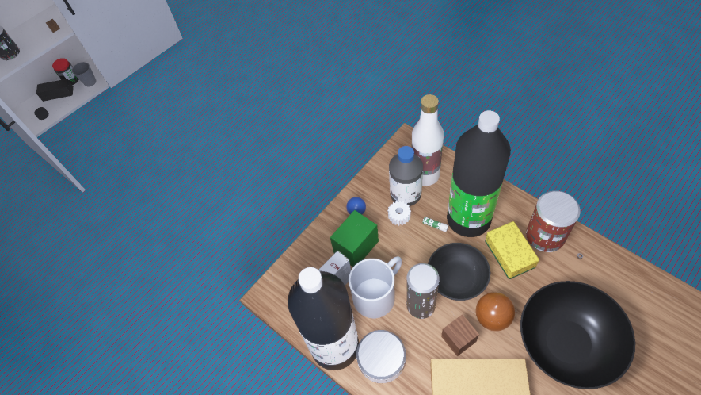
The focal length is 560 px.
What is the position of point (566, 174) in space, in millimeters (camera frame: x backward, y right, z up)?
(-1960, 763, 82)

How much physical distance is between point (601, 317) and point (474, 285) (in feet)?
0.72

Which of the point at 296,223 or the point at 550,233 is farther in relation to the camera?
the point at 296,223

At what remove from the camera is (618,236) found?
1822mm

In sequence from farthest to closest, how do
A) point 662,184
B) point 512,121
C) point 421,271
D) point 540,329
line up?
point 512,121 > point 662,184 > point 540,329 > point 421,271

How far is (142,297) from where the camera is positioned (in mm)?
1851

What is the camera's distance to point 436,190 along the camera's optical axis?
114.7cm

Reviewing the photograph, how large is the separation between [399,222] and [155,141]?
1418mm

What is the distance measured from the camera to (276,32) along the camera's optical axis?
2.46 m

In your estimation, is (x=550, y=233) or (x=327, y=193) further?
(x=327, y=193)

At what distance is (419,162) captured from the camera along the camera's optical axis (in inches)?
41.51

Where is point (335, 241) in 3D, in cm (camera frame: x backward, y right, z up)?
(-102.8, -2.8, -8.1)

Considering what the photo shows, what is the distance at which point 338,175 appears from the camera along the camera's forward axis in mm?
2037

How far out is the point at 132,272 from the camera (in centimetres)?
190.3

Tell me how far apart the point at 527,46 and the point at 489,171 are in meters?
1.60

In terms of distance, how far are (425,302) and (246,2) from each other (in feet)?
6.74

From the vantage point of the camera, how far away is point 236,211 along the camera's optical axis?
199.4 centimetres
